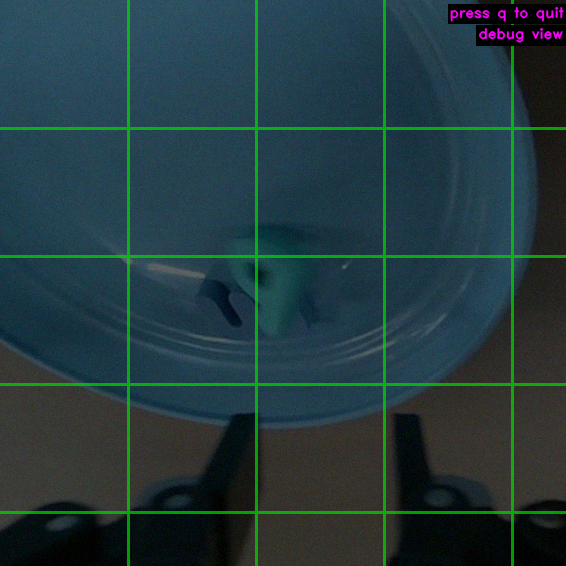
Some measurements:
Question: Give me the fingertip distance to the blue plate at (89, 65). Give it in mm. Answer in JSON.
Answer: {"estimate_mm": 119}

